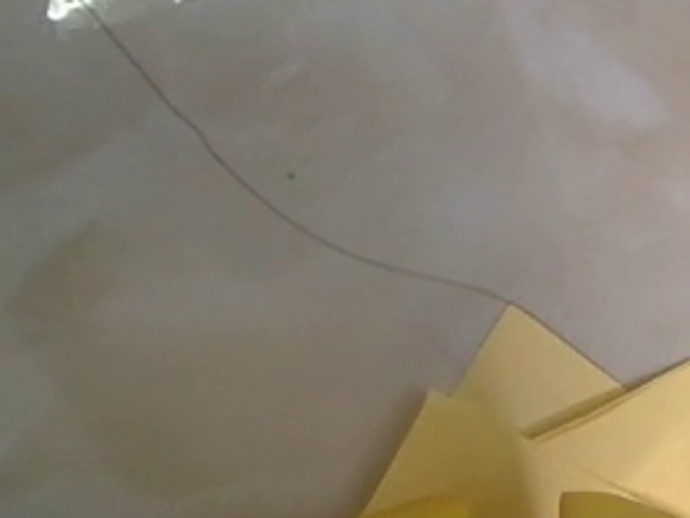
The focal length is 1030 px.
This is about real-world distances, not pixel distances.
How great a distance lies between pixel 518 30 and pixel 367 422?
0.035 m

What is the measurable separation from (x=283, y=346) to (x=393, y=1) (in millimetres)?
28

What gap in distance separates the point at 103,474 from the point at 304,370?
0.65 inches

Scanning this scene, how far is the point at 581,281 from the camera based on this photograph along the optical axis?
9.5 cm

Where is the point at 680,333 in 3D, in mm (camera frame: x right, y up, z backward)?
(34, -8, -102)

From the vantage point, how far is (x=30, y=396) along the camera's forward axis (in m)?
0.076

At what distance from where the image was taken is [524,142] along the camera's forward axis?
0.289ft

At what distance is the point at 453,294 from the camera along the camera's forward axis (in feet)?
0.291

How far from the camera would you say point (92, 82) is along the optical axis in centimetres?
7.2

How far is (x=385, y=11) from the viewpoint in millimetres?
80

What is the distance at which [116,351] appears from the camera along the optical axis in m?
0.077

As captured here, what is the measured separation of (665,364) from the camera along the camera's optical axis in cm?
10.2

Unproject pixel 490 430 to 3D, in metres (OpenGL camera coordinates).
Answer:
(0.013, -0.015, -0.093)

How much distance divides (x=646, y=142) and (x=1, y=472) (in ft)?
0.198

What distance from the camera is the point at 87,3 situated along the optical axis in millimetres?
71

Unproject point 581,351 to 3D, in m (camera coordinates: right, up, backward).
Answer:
(0.022, -0.009, -0.096)
